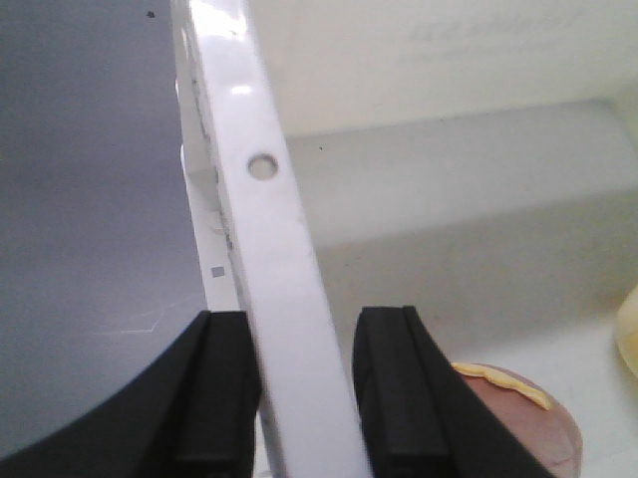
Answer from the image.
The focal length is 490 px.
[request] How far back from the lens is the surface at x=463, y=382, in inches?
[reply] ~3.2 inches.
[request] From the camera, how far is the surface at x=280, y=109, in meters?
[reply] ~0.357 meters.
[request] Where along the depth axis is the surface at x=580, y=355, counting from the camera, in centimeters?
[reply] ~33.5 centimeters.
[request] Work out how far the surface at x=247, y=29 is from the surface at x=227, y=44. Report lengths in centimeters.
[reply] ~0.7 centimeters.
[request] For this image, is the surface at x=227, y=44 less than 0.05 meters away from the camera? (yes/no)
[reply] No.
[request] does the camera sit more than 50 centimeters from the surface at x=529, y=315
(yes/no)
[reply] No.
